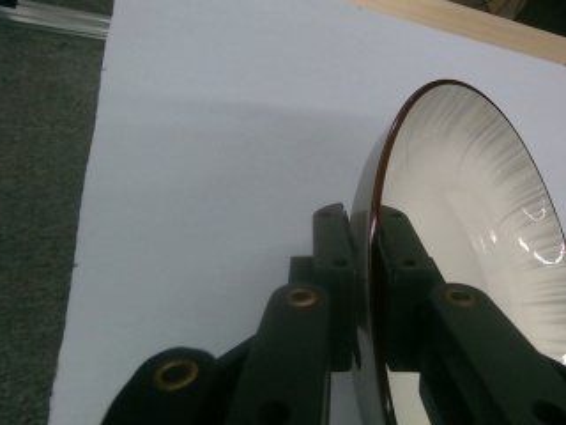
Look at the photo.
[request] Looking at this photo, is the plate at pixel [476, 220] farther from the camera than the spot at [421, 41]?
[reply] No
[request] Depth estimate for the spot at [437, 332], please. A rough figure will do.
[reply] 6 cm
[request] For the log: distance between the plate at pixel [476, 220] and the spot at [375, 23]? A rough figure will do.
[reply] 25 cm
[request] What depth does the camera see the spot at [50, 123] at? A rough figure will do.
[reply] 94 cm
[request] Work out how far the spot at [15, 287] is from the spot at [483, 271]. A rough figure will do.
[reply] 85 cm
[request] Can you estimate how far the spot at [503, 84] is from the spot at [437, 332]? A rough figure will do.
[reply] 40 cm
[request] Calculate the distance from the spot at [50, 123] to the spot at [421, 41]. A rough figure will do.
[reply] 89 cm
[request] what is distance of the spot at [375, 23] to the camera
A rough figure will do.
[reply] 36 cm
